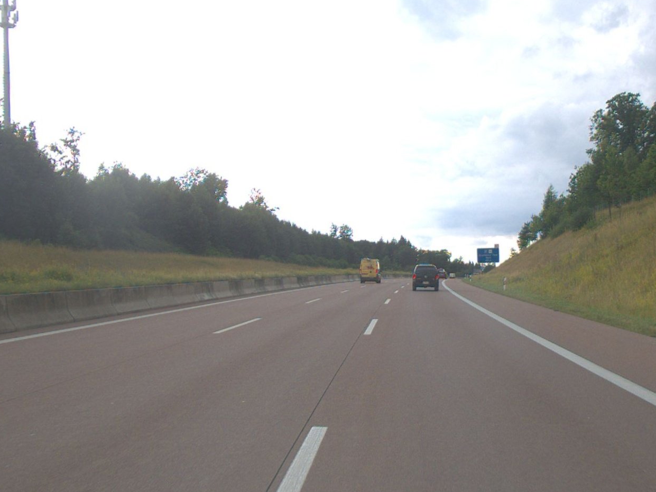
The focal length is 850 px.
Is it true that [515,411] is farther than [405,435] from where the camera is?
Yes

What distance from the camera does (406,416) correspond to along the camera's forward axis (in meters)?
8.80

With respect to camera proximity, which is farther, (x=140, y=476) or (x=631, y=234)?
(x=631, y=234)

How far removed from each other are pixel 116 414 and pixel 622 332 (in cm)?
1460

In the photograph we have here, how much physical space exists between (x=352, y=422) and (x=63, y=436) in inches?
106

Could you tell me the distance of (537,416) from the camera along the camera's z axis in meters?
8.77

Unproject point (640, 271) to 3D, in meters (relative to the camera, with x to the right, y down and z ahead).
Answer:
(14.50, 1.12, 38.59)

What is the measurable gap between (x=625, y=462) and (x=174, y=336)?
1348 cm

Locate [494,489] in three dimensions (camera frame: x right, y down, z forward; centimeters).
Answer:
(115, 160, 581)

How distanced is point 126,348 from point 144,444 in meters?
8.99

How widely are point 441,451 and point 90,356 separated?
30.2 feet

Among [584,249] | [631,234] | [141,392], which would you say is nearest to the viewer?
[141,392]

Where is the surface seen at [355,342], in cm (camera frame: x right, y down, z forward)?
(57, 190, 1773)

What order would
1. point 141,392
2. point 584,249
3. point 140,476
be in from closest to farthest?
point 140,476, point 141,392, point 584,249

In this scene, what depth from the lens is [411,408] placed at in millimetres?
9268

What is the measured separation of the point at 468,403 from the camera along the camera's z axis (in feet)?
31.4

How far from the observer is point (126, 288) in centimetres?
2886

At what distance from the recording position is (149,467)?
664 centimetres

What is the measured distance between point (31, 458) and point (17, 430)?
53.4 inches

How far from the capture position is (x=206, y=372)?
12.5 metres

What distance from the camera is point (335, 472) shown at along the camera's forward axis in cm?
645

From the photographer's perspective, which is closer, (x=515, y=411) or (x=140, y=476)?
(x=140, y=476)

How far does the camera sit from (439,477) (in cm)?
617
